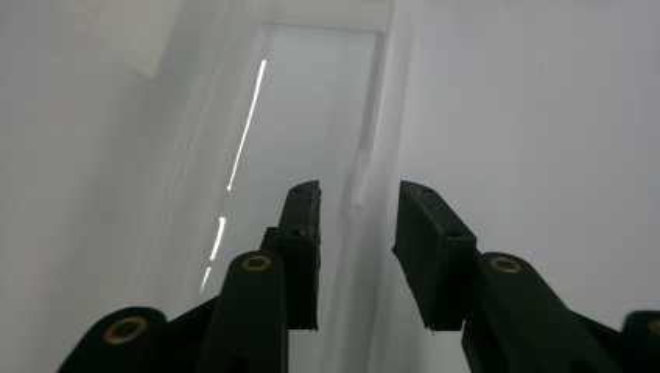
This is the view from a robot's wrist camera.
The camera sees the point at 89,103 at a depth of 15.9 centimeters.
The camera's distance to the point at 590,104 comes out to 14.6 centimeters.
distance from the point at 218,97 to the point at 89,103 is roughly 6.0 centimeters
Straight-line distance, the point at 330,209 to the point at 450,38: 10.2 centimeters.
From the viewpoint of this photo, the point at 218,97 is 16.6 centimeters away.
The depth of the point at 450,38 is 16.3 centimeters.
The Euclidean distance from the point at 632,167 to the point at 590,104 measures 3.1 centimeters.
